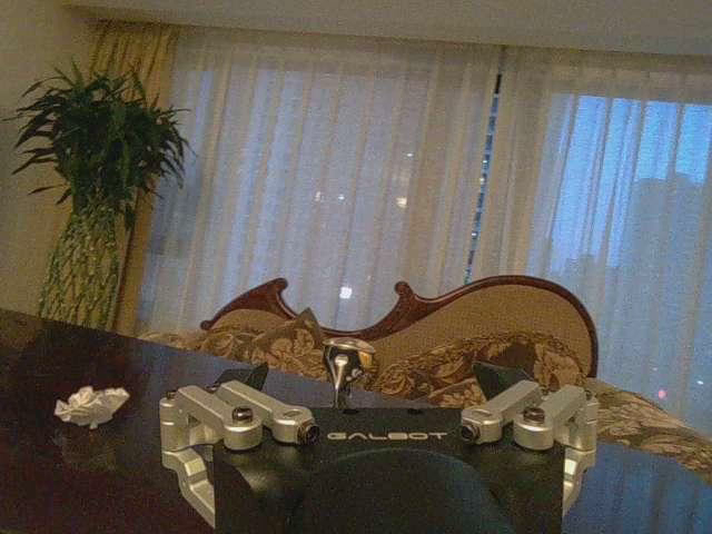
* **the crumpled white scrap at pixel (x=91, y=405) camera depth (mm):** 360
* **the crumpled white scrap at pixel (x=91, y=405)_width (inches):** 1.4
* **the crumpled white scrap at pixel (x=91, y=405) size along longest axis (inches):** 2.0
